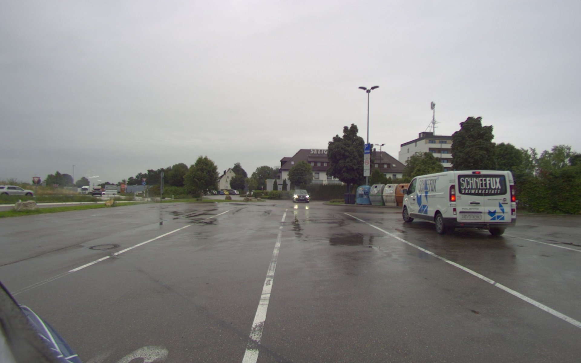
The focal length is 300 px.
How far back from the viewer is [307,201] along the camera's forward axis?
32786 millimetres

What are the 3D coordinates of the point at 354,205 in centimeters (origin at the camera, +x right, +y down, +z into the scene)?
(564, 202, 2486)

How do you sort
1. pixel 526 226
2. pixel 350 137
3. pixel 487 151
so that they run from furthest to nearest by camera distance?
pixel 350 137 > pixel 487 151 > pixel 526 226

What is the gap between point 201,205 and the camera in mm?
26183

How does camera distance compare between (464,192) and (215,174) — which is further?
(215,174)

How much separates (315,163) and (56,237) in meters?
69.5

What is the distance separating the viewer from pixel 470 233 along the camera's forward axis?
341 inches

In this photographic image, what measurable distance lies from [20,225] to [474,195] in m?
15.1

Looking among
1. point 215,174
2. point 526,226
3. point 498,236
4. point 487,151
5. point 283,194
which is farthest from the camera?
point 283,194

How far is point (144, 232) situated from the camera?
970 centimetres

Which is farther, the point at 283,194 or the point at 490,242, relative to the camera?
the point at 283,194

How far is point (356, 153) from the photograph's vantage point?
93.8ft

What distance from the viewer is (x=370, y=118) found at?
87.4 ft

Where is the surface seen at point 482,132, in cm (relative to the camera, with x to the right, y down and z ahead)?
(1513, -356, 2328)

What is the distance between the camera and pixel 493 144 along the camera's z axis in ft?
73.9

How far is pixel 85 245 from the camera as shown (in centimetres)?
764

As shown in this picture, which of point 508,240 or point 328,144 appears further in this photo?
point 328,144

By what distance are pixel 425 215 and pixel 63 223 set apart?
1375cm

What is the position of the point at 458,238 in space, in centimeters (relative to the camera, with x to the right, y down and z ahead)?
(482, 157, 843)

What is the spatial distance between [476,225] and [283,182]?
59.8m

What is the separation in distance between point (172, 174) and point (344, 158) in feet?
153

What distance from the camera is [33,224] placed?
1138 centimetres

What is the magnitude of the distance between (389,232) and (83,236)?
9.30 metres
